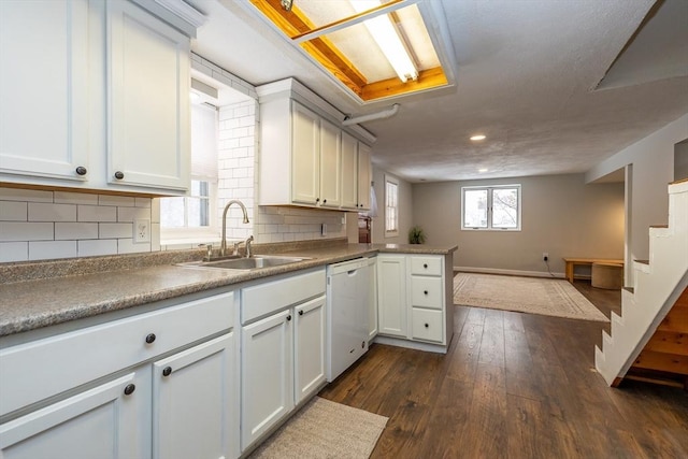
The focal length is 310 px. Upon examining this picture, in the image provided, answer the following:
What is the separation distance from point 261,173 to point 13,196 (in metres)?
1.38

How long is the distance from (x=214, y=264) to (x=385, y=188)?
15.6ft

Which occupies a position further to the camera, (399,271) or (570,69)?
(399,271)

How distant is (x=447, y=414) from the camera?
1.89 metres

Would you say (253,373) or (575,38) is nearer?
(253,373)

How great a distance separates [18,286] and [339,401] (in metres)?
1.71

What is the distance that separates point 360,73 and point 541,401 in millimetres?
2552

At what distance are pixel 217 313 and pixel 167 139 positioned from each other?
0.84m

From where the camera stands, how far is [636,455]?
1560 mm

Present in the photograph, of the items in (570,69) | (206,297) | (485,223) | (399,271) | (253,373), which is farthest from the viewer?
(485,223)

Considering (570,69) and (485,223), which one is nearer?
(570,69)

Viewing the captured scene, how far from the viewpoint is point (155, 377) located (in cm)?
106

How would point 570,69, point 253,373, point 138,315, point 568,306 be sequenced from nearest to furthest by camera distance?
point 138,315
point 253,373
point 570,69
point 568,306

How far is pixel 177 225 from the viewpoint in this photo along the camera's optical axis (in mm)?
2113

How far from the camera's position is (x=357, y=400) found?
2.03 meters

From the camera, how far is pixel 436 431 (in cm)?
174

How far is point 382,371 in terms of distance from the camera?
2441mm

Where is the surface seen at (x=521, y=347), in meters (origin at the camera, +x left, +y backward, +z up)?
(-1.66, -2.91, -1.10)

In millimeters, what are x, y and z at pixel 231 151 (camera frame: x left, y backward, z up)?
(879, -2436, 614)

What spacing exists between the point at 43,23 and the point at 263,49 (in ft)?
3.43

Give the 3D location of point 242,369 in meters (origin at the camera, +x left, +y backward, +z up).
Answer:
(0.47, -1.43, -0.64)

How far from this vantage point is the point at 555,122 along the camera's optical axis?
3.30m

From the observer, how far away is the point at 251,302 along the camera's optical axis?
4.81 feet
